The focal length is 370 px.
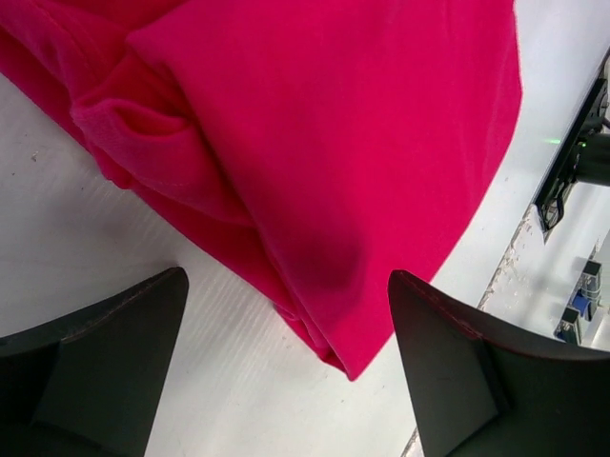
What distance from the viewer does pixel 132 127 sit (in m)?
0.08

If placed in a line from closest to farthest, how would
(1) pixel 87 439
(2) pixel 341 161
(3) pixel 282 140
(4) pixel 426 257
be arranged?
1. (1) pixel 87 439
2. (3) pixel 282 140
3. (2) pixel 341 161
4. (4) pixel 426 257

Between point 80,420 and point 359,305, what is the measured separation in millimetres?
125

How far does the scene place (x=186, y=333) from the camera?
0.16 meters

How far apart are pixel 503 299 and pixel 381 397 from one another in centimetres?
24.6

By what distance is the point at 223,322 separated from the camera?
0.551 feet

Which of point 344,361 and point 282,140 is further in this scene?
point 344,361

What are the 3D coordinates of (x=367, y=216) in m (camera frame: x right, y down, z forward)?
(0.029, -0.008, 0.160)

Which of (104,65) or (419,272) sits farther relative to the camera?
(419,272)

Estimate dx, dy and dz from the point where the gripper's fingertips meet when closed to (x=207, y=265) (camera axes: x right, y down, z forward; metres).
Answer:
(-0.033, -0.004, 0.004)

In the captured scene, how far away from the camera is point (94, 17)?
92 mm

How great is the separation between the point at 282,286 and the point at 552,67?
0.36m

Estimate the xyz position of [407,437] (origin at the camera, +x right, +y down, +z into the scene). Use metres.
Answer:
(0.109, 0.208, 0.378)

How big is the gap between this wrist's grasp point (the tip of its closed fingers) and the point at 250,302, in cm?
3.5

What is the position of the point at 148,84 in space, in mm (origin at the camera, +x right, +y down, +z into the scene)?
(-36, -36, 87)

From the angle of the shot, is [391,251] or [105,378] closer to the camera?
[105,378]

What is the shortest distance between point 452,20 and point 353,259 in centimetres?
11.7

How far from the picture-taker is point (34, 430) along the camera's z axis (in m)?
0.07

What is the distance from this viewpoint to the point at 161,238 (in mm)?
136

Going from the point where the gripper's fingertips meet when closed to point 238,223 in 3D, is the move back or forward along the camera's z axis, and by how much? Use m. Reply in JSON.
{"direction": "back", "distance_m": 0.028}

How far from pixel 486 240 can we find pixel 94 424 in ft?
1.20

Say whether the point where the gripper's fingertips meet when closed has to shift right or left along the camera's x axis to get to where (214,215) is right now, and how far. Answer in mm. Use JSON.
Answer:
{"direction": "left", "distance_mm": 21}

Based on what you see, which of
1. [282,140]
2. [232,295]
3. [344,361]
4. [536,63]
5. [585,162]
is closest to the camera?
[282,140]

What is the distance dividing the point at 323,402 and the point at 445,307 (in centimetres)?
17.5

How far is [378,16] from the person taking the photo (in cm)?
13.0

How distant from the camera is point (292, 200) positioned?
12.4 centimetres

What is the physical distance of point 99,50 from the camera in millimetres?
88
